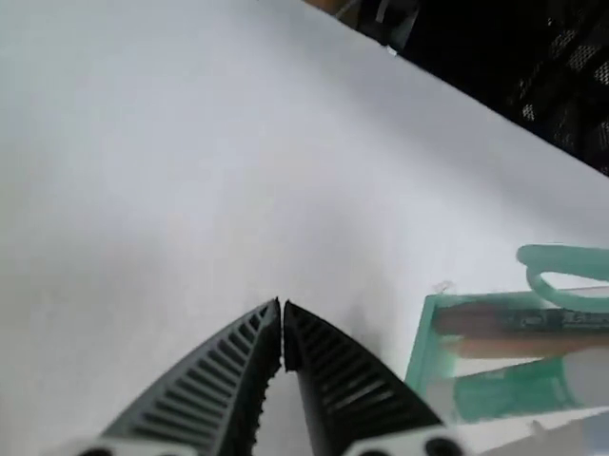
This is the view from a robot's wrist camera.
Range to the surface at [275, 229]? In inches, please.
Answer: About 10.8 inches.
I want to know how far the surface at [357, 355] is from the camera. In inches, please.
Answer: About 4.0 inches.
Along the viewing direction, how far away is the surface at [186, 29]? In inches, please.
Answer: About 13.5 inches.
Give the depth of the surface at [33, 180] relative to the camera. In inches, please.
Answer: About 9.7 inches.
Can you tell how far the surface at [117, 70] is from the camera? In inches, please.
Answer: About 12.0 inches.
